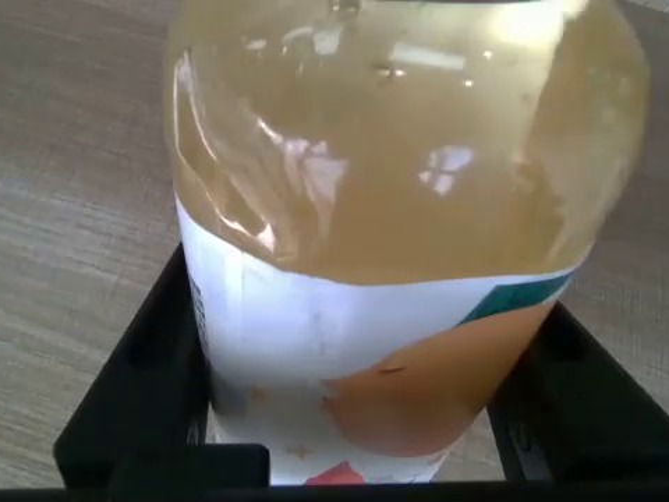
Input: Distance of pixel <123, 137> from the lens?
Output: Roughly 192 mm.
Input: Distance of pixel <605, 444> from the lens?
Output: Roughly 72 mm.
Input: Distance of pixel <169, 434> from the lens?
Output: Roughly 68 mm.
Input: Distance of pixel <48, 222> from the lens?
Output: Roughly 173 mm.
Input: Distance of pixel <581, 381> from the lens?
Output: Roughly 82 mm.
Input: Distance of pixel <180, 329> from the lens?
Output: Roughly 88 mm.
